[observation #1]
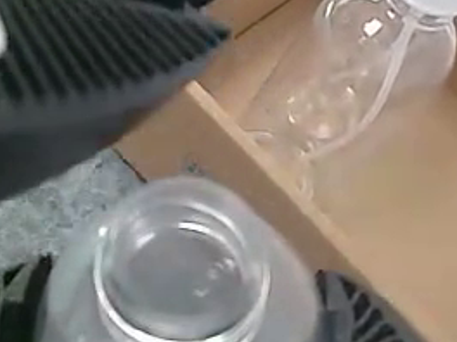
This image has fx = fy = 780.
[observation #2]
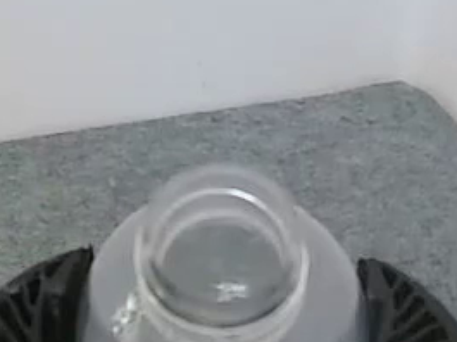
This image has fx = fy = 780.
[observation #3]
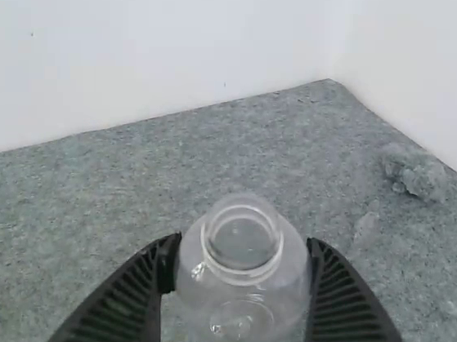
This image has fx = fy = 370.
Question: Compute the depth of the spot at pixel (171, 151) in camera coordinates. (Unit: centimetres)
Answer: 51.8

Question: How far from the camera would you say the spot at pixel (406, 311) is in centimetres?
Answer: 34.1

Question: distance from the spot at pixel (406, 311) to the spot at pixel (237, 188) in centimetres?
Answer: 22.9

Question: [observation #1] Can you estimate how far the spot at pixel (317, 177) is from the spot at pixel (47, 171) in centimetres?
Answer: 23.7

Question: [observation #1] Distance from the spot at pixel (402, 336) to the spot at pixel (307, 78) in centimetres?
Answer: 17.7

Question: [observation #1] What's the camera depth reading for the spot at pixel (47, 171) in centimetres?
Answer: 9.6

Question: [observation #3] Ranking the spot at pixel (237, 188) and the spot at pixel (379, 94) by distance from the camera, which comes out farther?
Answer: spot at pixel (379, 94)

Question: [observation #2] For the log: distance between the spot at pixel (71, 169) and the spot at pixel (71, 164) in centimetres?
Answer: 0.6

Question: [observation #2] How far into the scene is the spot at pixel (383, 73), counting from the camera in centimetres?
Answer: 76.3

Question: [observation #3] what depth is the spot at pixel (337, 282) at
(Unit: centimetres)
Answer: 10.2

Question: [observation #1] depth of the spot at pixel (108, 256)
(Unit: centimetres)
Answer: 11.7

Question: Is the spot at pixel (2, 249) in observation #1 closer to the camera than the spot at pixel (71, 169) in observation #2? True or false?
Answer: true

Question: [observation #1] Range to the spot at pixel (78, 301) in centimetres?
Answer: 11.7

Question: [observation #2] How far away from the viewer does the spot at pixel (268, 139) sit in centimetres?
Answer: 66.1

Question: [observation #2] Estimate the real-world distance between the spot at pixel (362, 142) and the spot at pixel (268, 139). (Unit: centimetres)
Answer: 8.5

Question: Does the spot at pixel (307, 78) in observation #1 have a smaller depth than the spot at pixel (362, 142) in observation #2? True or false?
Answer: true

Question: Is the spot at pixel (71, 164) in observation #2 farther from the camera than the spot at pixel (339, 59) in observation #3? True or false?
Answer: false

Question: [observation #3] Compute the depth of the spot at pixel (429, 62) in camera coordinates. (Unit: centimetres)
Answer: 51.6

